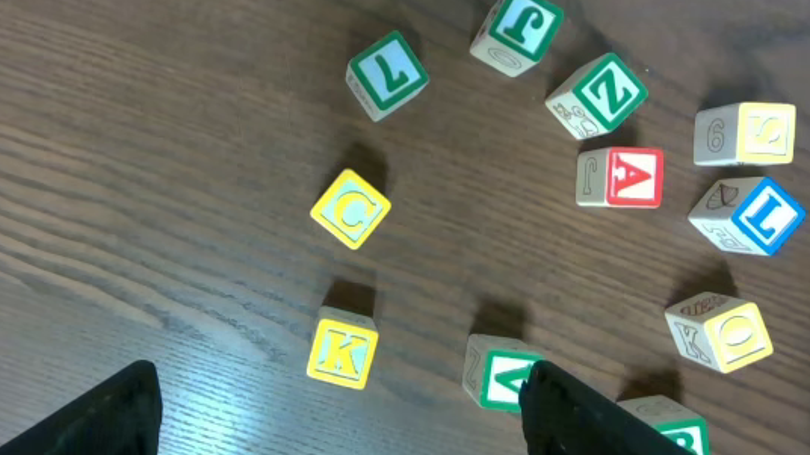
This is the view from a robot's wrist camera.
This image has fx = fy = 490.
Q1. Would sliding the yellow cube located at (352, 207) a little leftward in the image bring it nearer to the block located at (748, 216)?
A1. no

Q2. To place a cup beside the yellow cube located at (352, 207) on the side away from the block located at (748, 216), should it go left or right of the yellow cube located at (352, 207) in the image?
A2. left

